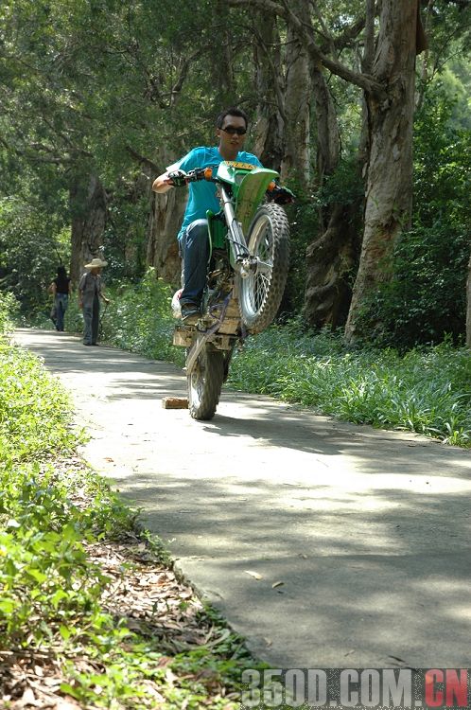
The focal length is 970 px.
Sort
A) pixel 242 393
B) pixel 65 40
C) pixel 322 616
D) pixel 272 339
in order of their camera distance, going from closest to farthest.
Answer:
pixel 322 616, pixel 242 393, pixel 272 339, pixel 65 40

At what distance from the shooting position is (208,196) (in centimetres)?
819

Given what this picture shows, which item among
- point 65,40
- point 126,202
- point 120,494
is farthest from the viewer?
point 126,202

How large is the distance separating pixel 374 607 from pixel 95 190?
1333 inches

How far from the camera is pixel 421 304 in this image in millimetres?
13484

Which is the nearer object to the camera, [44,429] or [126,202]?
[44,429]

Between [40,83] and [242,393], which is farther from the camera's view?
[40,83]

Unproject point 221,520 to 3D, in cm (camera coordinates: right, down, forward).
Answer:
(-6, 76, 445)

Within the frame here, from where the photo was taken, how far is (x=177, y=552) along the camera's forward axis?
386 cm

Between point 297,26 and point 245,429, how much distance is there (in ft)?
30.9

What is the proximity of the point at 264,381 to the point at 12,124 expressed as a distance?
2346 cm

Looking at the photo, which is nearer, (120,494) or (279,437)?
(120,494)

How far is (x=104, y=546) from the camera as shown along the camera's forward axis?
3.97 metres

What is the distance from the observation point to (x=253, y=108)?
22359mm

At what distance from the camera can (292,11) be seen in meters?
16.8

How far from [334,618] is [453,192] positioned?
13.0 metres

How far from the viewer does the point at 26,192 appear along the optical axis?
42531 millimetres

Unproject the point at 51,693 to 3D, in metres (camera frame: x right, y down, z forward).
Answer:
(-0.48, 0.88, 2.51)

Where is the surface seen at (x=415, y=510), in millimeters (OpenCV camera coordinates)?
(878, 758, 4707)

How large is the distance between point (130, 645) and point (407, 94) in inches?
491

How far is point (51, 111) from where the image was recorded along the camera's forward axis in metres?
30.8

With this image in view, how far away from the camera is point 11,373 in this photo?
9.18 meters

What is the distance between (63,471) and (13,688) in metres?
2.95
